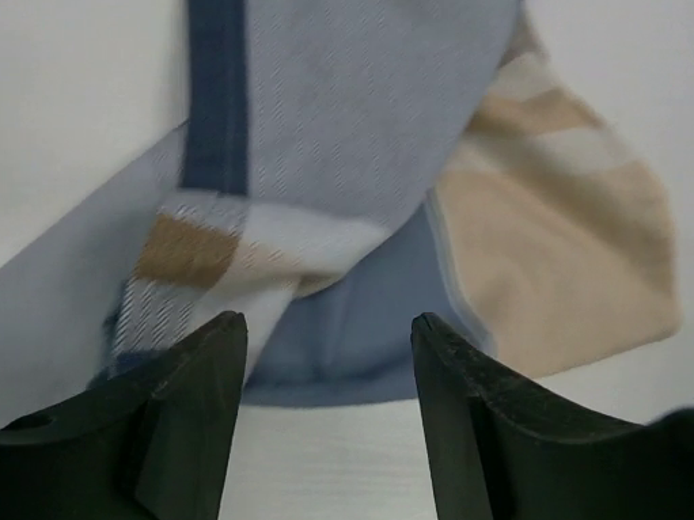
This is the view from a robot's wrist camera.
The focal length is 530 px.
**Question:** quick q: the point at 169,10 under 0.2 m from the cam? Answer yes or no.
**Answer:** no

**Question:** quick q: the cloth near 360,109 under 0.2 m from the cam? Answer yes or no.
**Answer:** no

**Question:** quick q: the point at 463,444 under 0.07 m from the cam? Answer yes or no.
**Answer:** no

**Question:** quick q: the point at 583,50 under 0.6 m from the cam? Answer yes or no.
**Answer:** yes

**Question:** quick q: the point at 586,46 under 0.6 m from the cam? Answer yes or no.
**Answer:** yes

**Question:** quick q: the point at 509,384 under 0.04 m from the cam? Answer yes or no.
**Answer:** no

**Question:** Please tell me the depth of the point at 412,406 as seen from the camera. (in metres) Round it.
**Answer:** about 0.26 m

**Question:** Estimate how far the point at 395,484 lies from the cloth near 360,109 in the physical scene. (in metres) Round it.
**Answer:** about 0.19 m

